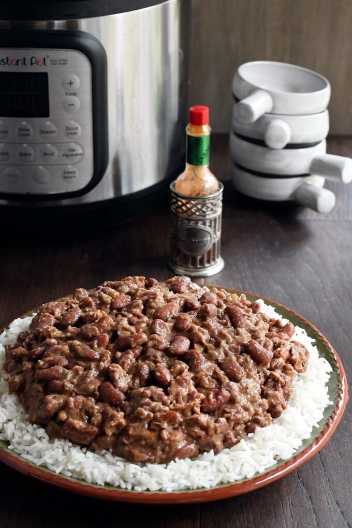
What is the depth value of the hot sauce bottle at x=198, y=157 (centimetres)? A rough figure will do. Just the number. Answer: 95
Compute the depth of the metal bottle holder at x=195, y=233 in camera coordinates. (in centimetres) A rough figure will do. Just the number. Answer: 97
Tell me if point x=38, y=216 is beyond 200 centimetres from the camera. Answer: no
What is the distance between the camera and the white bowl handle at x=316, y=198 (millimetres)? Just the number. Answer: 1041
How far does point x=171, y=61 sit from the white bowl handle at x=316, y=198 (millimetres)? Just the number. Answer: 195
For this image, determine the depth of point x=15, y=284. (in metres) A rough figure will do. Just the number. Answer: 0.96
